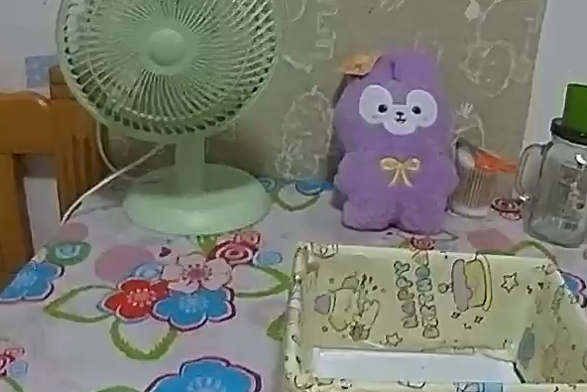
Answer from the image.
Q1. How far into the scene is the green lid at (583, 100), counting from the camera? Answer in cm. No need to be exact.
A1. 63 cm.

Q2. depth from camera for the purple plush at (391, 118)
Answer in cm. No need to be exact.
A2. The purple plush at (391, 118) sits about 68 cm away.

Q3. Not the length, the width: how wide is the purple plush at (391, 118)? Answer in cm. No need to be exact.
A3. Around 13 cm across.

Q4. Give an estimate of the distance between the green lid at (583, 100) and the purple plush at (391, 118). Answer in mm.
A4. Approximately 221 mm.

